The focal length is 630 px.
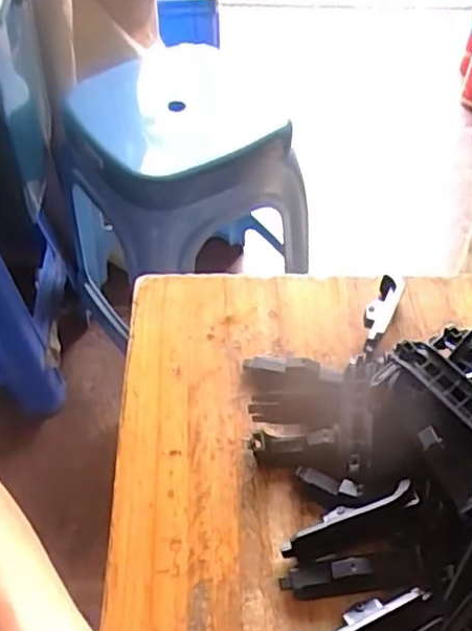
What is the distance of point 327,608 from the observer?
29.2 centimetres

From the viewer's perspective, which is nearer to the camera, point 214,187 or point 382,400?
point 382,400

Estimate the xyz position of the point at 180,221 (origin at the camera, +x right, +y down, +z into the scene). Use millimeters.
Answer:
(-83, -135, 1025)

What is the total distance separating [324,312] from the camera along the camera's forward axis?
410 mm

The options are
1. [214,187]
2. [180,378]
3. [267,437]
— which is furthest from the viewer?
[214,187]

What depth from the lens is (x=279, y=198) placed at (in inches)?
41.93

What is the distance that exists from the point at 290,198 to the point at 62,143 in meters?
0.391

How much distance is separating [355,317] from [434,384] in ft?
0.332

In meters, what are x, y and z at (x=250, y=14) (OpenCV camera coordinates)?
(0.059, -1.029, 2.478)

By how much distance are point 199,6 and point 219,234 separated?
37.02 inches

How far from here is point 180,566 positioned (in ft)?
1.005

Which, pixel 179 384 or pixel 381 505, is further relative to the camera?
pixel 179 384

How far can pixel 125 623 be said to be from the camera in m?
0.289

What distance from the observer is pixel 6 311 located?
1.120 metres

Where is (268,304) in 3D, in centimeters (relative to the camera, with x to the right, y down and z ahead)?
(2.2, -0.5, 42.3)

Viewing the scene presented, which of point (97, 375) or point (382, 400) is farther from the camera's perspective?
point (97, 375)

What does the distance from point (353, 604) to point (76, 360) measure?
1.196m

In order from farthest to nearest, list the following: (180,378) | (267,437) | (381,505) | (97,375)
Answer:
(97,375)
(180,378)
(267,437)
(381,505)

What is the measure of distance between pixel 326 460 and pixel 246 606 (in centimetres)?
8.7

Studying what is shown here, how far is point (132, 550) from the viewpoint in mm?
312

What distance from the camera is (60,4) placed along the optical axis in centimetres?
120.4

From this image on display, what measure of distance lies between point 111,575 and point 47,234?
3.810ft

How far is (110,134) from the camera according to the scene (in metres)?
1.213
